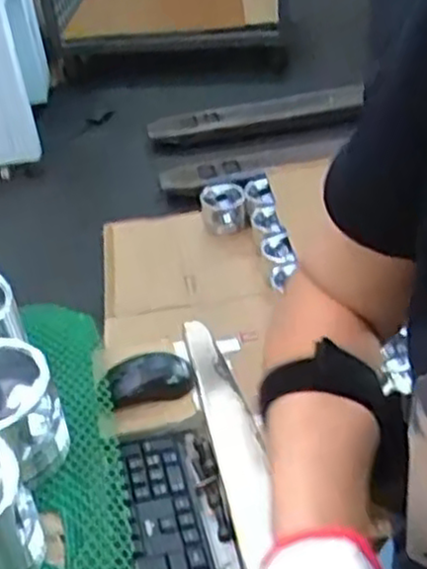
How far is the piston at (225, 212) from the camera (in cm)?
190.8
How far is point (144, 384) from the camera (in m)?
0.836
